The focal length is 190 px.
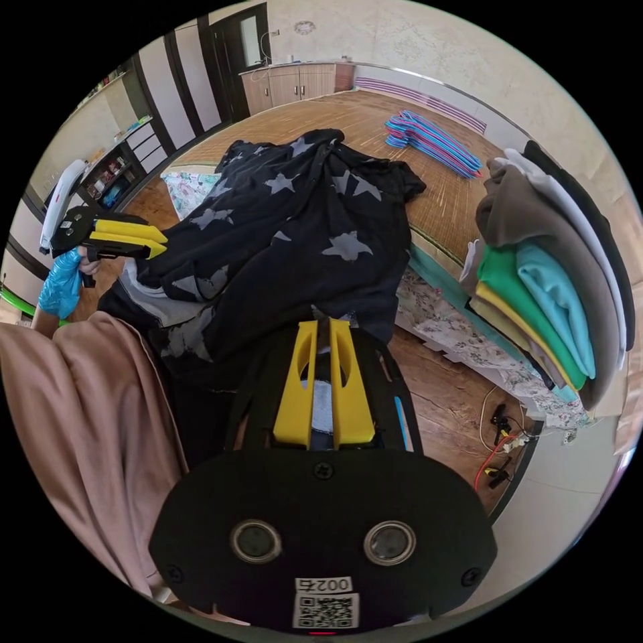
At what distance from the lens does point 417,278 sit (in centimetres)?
54.5

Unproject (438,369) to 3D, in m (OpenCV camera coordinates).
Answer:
(0.809, 0.298, 1.161)

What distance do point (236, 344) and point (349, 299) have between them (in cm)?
17.7

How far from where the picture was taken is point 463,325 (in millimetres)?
594

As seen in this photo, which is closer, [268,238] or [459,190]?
[268,238]

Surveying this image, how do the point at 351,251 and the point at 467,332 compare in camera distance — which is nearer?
the point at 351,251

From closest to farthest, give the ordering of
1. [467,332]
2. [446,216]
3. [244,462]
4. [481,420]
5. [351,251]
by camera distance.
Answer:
[244,462] → [351,251] → [446,216] → [467,332] → [481,420]

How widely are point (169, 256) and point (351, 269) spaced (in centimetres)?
37.2

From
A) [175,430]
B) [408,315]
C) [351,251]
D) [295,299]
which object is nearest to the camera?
[175,430]

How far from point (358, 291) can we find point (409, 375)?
106.7 centimetres

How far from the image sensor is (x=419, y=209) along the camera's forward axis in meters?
0.474

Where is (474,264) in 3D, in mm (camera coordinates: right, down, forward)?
(352, -144, 339)

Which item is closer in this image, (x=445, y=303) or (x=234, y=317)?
(x=234, y=317)

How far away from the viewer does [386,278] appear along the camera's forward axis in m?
0.337

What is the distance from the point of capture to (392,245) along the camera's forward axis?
0.394 metres

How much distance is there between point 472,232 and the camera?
47.5 cm

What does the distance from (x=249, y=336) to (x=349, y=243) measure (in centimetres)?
26.5

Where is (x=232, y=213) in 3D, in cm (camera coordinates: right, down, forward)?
(-23.3, -28.8, 39.4)

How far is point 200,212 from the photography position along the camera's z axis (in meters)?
0.383

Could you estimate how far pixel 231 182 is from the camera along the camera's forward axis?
19.02 inches

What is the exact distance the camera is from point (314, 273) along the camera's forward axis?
312 mm

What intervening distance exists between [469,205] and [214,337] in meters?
0.919

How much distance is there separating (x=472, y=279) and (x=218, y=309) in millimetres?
490
